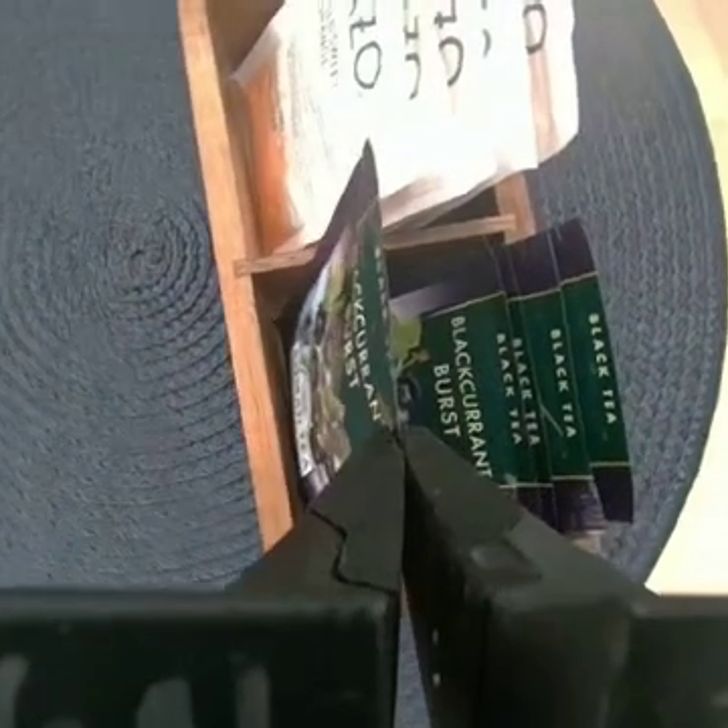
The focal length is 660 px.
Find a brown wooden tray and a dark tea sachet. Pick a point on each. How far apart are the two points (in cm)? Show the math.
Brown wooden tray: pixel (278, 274), depth ≈ 16.4 cm
Dark tea sachet: pixel (528, 255), depth ≈ 14.3 cm
Gap across the image ≈ 5.7 cm
Depth gap = 16.4 - 14.3 = 2.1 cm
Total distance = sqrt(gap across the image^2 + depth gap^2) = sqrt(5.7^2 + 2.1^2) = 6.1 cm
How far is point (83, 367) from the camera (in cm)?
21.0
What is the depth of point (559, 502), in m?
0.141
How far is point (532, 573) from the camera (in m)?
0.063
